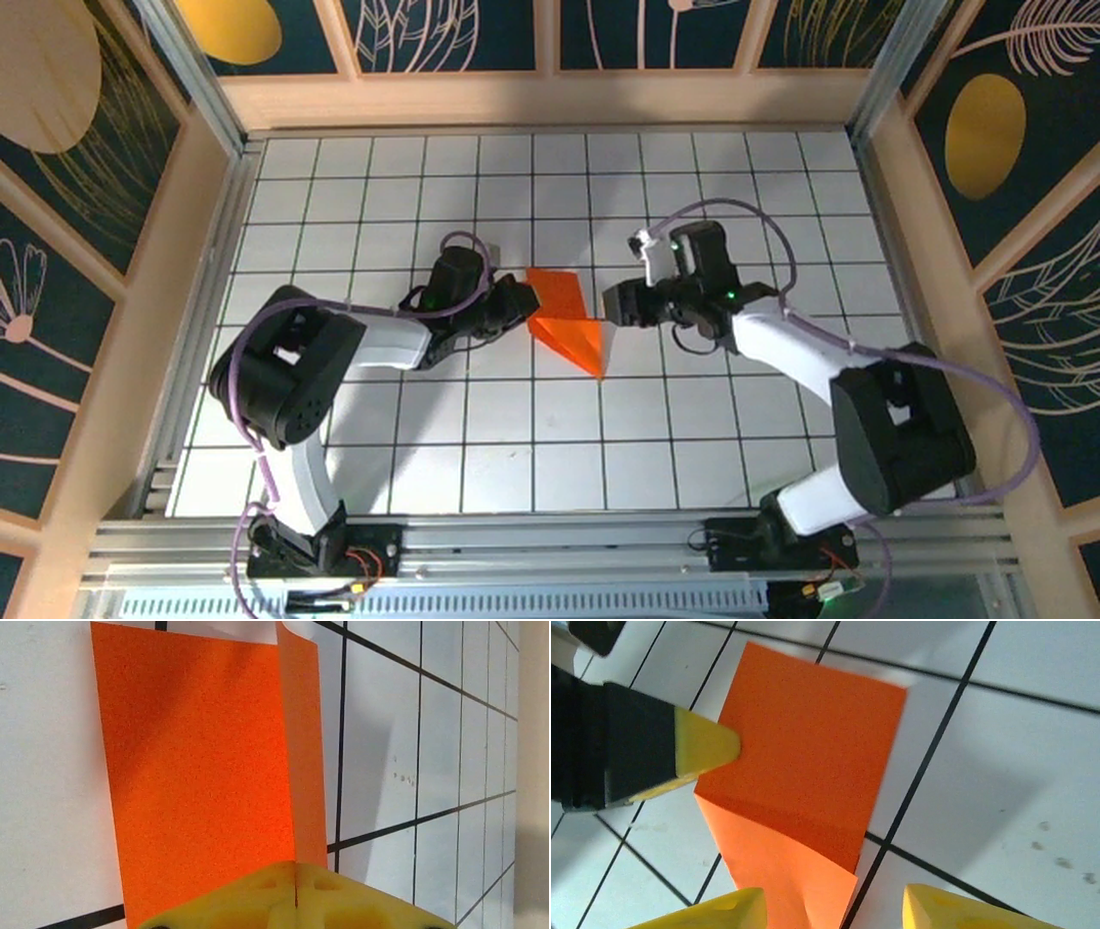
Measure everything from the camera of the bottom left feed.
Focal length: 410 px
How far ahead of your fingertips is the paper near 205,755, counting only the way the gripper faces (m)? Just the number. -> 0.04
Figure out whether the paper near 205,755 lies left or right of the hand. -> left
